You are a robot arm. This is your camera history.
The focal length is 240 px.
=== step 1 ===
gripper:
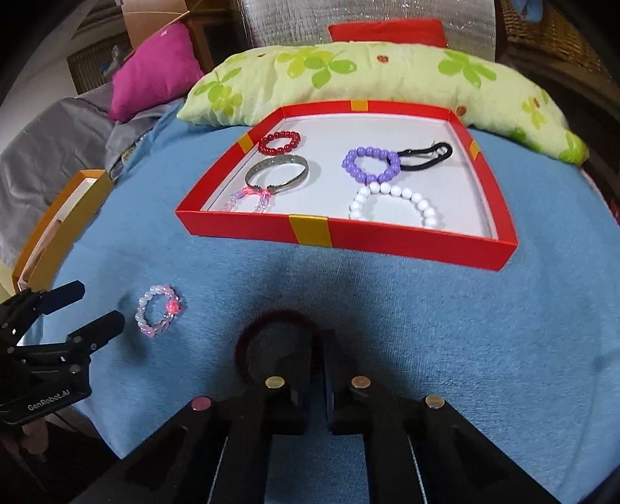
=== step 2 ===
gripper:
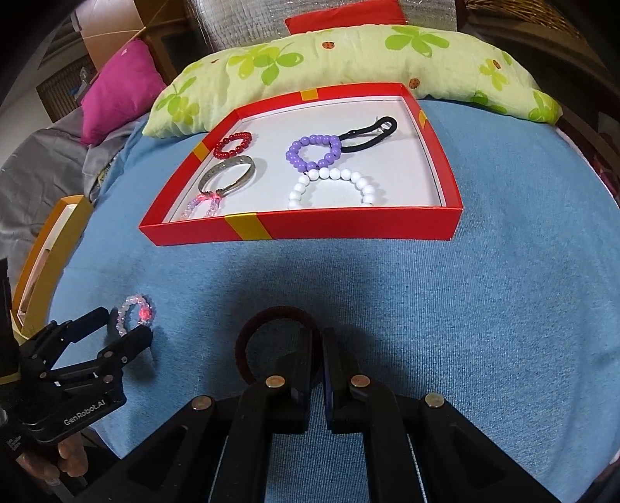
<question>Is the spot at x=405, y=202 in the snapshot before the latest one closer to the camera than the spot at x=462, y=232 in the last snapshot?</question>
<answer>No</answer>
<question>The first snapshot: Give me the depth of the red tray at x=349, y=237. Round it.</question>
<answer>6 inches</answer>
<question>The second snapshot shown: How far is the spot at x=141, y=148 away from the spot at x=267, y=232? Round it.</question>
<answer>23 inches</answer>
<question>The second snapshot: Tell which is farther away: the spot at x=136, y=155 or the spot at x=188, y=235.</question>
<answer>The spot at x=136, y=155</answer>
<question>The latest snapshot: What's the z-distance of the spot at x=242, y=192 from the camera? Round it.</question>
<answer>8 inches</answer>
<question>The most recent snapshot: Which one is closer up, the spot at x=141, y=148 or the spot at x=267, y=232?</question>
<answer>The spot at x=267, y=232</answer>
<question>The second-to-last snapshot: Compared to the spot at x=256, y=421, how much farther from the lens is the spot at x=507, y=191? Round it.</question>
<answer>5 inches</answer>
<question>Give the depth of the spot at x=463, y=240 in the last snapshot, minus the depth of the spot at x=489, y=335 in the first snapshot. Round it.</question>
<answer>1 inch</answer>
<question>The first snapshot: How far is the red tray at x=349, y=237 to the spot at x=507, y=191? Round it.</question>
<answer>8 inches</answer>
